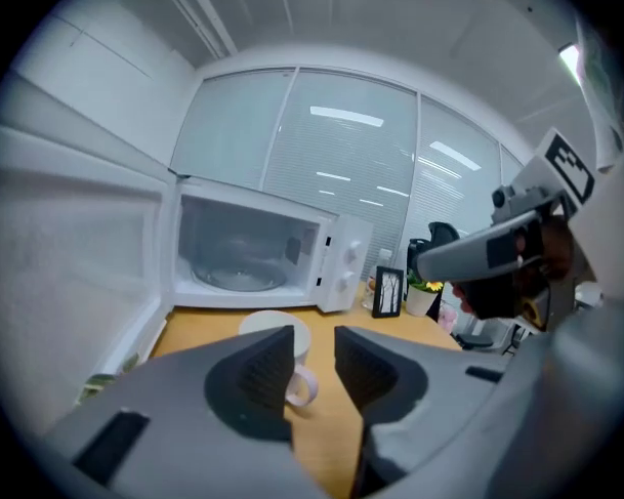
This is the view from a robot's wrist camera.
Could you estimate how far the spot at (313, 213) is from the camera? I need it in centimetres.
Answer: 33.0 cm
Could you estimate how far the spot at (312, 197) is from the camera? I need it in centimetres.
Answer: 107.3 cm
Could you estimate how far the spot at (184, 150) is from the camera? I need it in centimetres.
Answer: 109.0 cm
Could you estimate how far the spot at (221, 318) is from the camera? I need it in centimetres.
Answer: 27.4 cm
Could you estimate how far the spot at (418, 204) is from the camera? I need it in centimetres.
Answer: 98.6 cm
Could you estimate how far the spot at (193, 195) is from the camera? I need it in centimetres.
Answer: 21.7 cm
